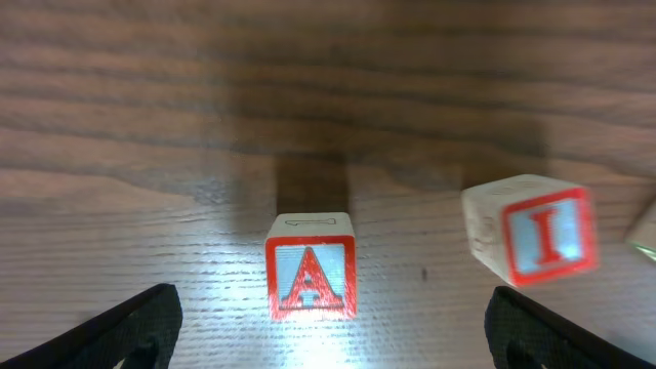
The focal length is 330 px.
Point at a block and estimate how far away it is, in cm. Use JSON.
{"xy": [529, 218], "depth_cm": 11.0}
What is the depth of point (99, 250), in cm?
13.7
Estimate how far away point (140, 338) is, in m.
0.08
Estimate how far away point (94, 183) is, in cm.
13.3
